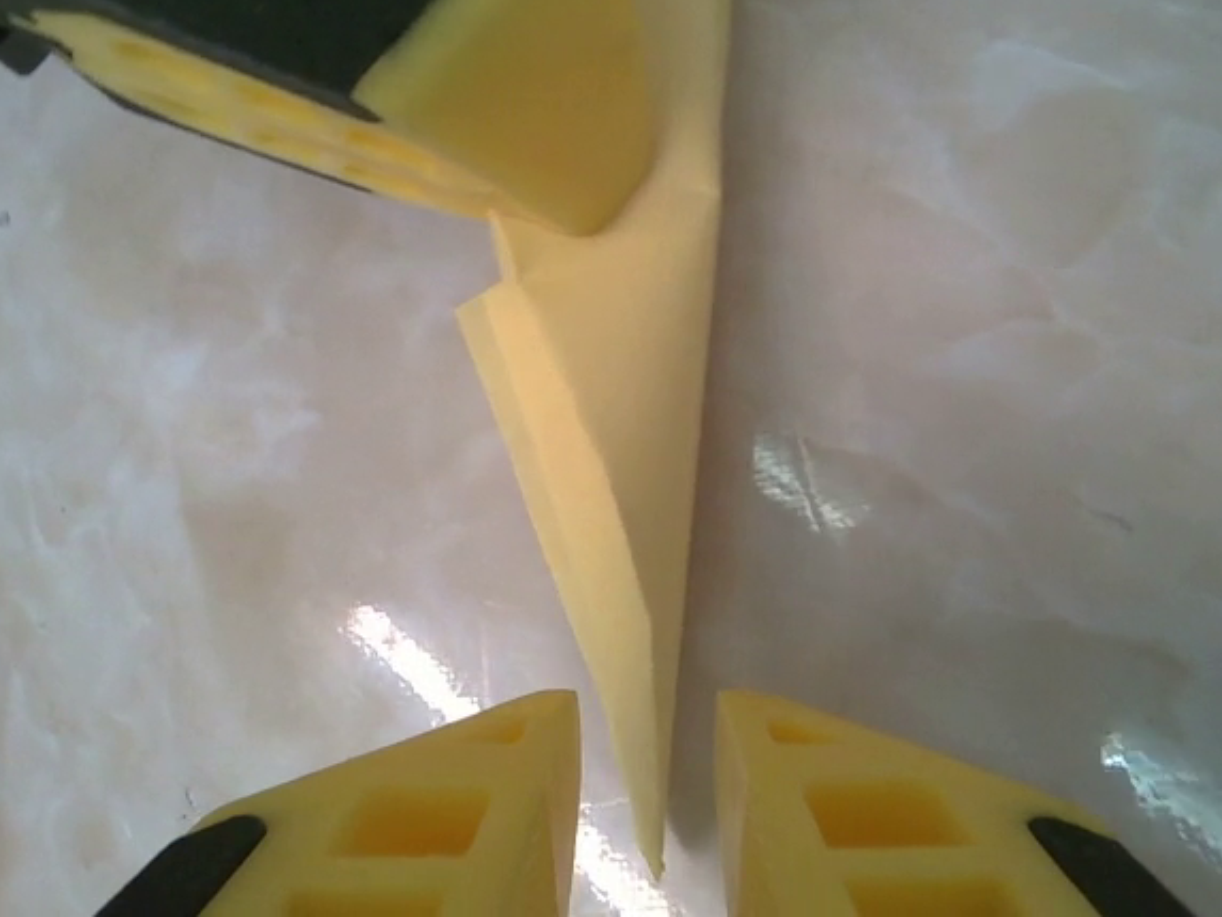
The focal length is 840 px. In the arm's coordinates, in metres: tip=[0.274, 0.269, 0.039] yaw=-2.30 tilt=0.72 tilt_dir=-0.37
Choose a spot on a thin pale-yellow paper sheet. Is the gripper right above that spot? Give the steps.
Thin pale-yellow paper sheet: at (589, 340)
Going straight down, the gripper lands at: (692, 709)
Error right in the picture ~ -0.009 m
Error up in the picture ~ 0.047 m
Picture right, in the arm's axes = (cos(yaw), sin(yaw)) = (cos(-2.30), sin(-2.30)) = (-0.666, -0.746)
Picture up, in the arm's axes = (-sin(yaw), cos(yaw)) = (0.746, -0.666)
Move = error right * picture right + error up * picture up = -0.009 * (-0.666, -0.746) + 0.047 * (0.746, -0.666) = (0.041, -0.025) m
New position = tip + move = (0.274, 0.269) + (0.041, -0.025) = (0.315, 0.244) m
Distance to move = sqrt(0.041**2 + (-0.025)**2) = 0.048 m
Lined up (within 0.02 m)? 0.048 >= 0.02, so no
